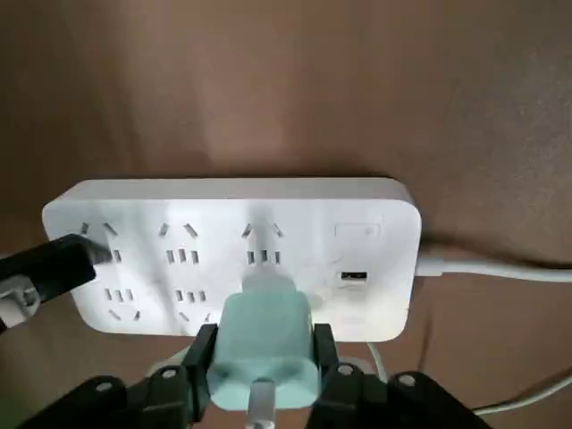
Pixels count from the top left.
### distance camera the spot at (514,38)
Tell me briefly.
The spot at (514,38) lies at roughly 5.7 in from the camera.

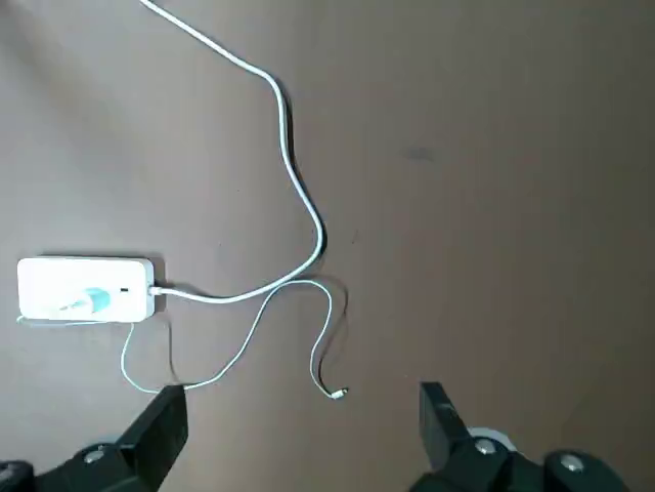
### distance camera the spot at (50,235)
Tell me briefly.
The spot at (50,235) lies at roughly 22.7 in from the camera.

